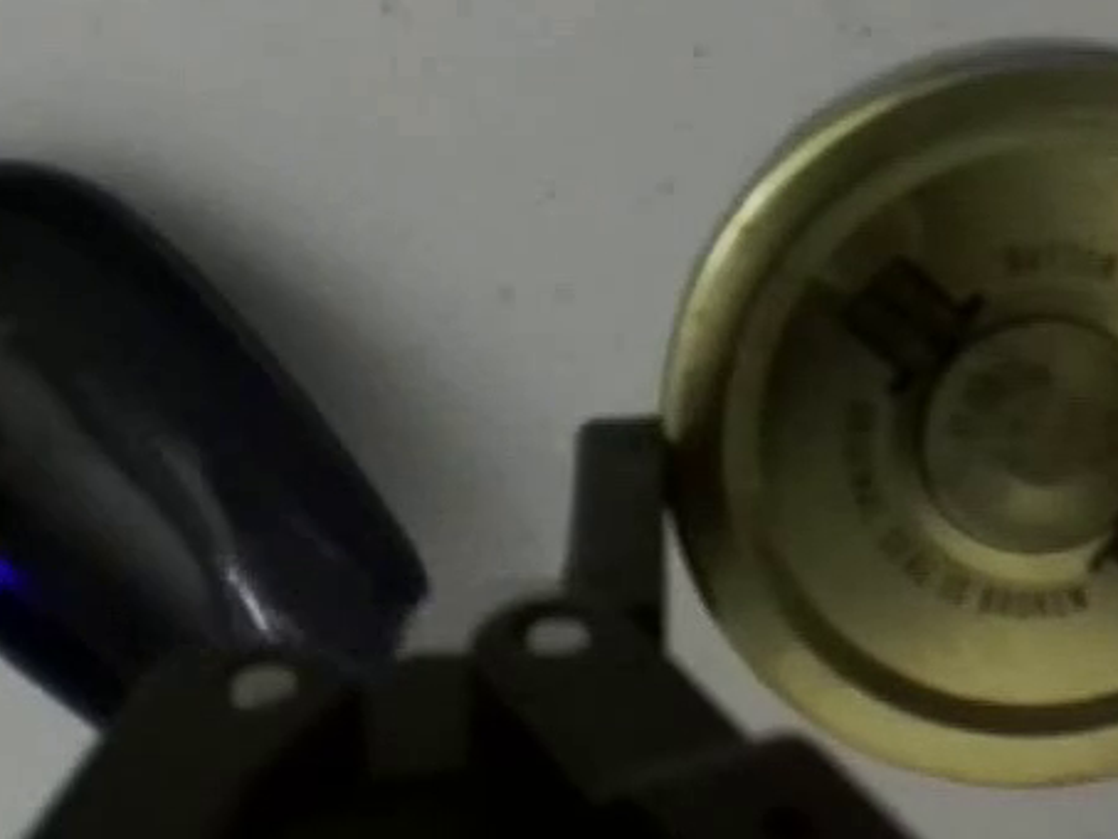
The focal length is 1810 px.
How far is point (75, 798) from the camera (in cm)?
10.3
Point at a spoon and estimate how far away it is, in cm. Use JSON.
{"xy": [82, 452], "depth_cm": 21.5}
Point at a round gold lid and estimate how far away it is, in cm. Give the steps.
Location: (1037, 415)
Edges: (1041, 53), (1041, 783)
Span in pixels = 783 - 53 = 730 px
True span ≈ 6.5 cm
Depth = focal length × true span / span in pixels = 1810 × 6.5 / 730 = 16.1 cm
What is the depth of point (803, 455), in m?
0.157
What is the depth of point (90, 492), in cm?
21.6
